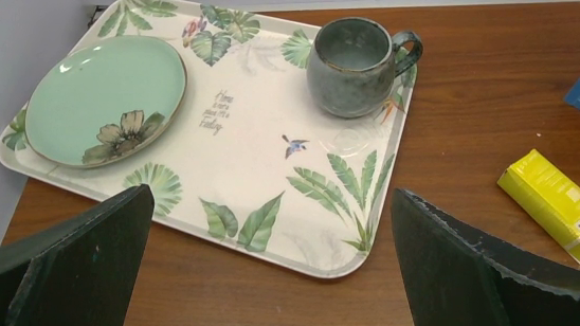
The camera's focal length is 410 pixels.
**Question:** Which way in the image, up or down, should the robot move the green plate located at [110, 97] to put it at the floral tray located at [277, 180]?
**Answer:** down

**Question:** Is the grey-green mug located at [366, 69] within 410 millimeters of the gripper fingertips along a straight line?
**Answer:** yes

**Question:** To get to the grey-green mug located at [366, 69], must the yellow carton located at [576, 221] move right or left in the picture?
**Answer:** left

**Question:** Which side of the image would the green plate located at [110, 97] move toward on its way to the yellow carton located at [576, 221], the left or the right?
**Answer:** right

**Question:** quick one: does the green plate located at [110, 97] move right or left to get to the floral tray located at [277, 180]?
**Answer:** right

